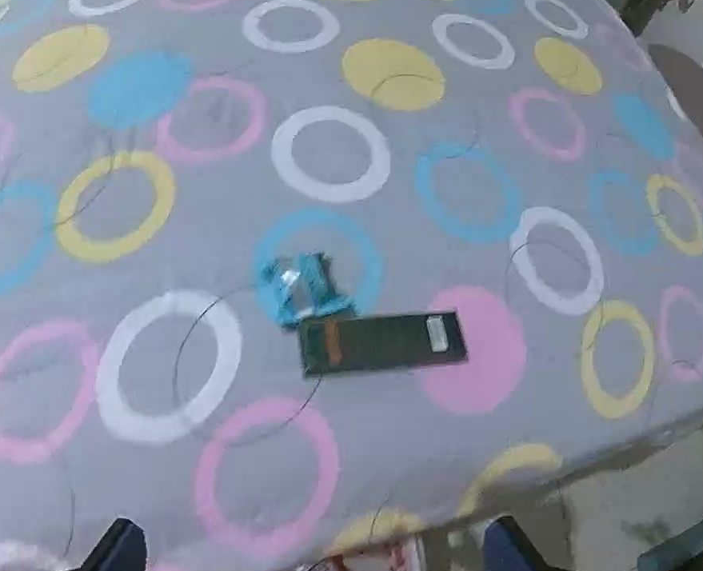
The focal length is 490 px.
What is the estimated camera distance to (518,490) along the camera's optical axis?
355 mm

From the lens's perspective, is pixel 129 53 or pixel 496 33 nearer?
pixel 129 53

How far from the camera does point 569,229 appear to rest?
44.1 centimetres

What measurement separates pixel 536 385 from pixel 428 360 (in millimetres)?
99

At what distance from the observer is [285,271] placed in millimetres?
336

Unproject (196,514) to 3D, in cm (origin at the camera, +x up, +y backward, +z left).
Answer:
(-14.7, -28.4, 10.2)

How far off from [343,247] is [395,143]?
0.409 feet

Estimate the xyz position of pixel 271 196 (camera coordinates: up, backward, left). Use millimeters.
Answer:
(73, -390, 63)

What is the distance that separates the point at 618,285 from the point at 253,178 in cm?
34.9

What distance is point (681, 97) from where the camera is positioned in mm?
644

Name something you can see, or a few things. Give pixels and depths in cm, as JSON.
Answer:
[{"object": "crumpled blue wrapper", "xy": [307, 284], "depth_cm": 33.6}, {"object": "dark green flat box", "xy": [383, 344], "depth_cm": 33.5}]

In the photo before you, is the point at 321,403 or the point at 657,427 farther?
the point at 657,427

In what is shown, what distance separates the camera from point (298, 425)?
318mm

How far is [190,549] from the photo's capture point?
280 millimetres

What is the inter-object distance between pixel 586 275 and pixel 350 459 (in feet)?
0.914

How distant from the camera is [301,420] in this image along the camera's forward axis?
1.047 ft

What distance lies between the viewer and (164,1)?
1.554 feet

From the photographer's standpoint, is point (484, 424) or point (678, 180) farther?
point (678, 180)
